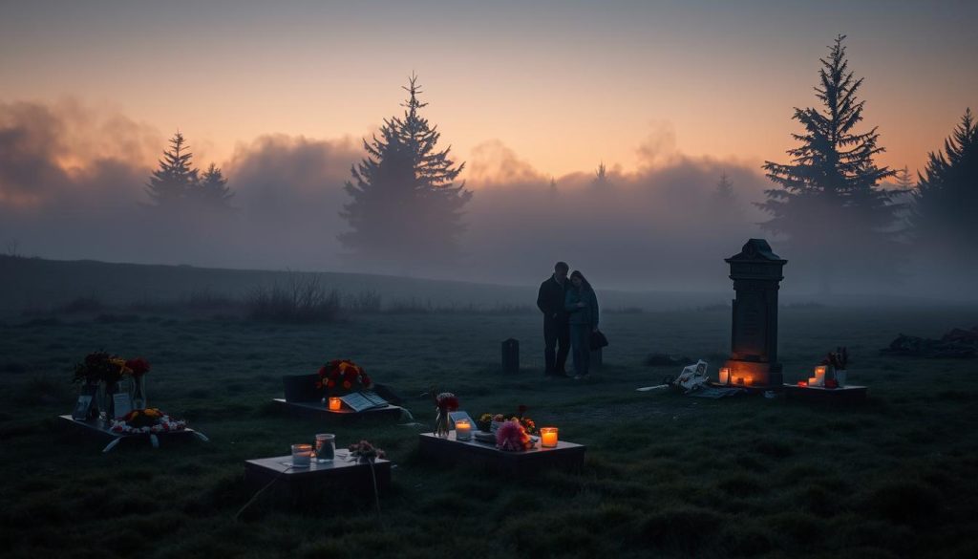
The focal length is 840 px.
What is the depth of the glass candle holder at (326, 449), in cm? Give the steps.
Opposite edges: (325, 433), (325, 462)
Real size ~ 30.6 cm
Apparent size = 462 - 433 = 29 px
Distance = focal length * real size / apparent size = 840 * 30.6 / 29 = 886.3 cm
